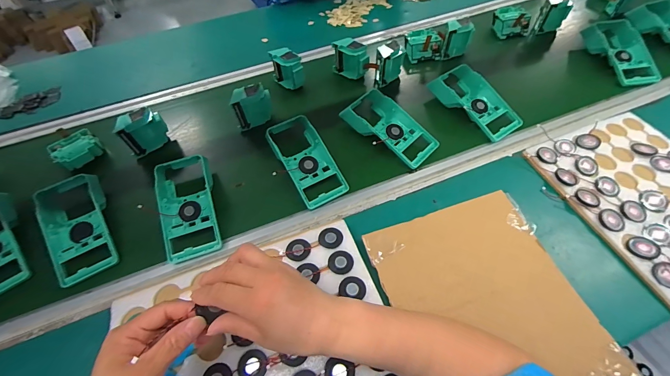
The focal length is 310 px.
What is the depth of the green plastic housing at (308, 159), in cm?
55.1
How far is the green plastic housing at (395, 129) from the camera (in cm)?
58.4
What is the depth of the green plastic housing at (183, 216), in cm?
51.1
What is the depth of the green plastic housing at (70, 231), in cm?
49.1
